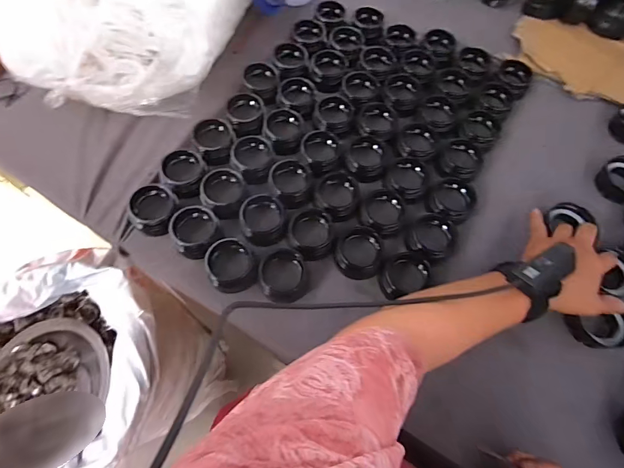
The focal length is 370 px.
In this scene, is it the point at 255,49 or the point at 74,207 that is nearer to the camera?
the point at 74,207

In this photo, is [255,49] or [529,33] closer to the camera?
[255,49]

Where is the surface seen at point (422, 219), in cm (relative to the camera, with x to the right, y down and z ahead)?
(15.3, -2.0, 51.4)

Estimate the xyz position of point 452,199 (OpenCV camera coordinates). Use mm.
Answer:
(208, -51, 548)

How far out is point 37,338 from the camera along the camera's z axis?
833mm

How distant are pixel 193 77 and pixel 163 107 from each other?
6.7 cm

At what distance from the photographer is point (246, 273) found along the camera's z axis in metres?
0.479

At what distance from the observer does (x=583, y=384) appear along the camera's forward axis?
446 mm

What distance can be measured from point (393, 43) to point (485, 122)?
8.93 inches

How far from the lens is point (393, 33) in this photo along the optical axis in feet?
2.234

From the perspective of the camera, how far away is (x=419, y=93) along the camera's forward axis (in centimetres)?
62.6

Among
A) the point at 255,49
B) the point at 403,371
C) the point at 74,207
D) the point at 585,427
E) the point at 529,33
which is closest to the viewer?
the point at 403,371

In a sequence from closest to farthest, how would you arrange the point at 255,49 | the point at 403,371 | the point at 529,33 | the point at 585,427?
the point at 403,371
the point at 585,427
the point at 255,49
the point at 529,33

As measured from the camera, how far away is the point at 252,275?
0.481 metres

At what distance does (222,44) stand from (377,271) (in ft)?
1.455

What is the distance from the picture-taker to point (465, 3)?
0.776 metres

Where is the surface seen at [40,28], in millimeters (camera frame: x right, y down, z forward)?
(-359, -272, 490)

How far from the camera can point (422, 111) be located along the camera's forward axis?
0.617m

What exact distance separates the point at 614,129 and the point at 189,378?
3.354ft

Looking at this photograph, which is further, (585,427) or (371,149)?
(371,149)

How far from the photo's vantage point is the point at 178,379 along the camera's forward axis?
0.875 m

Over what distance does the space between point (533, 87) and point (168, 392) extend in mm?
956

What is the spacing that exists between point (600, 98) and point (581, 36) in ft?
0.599
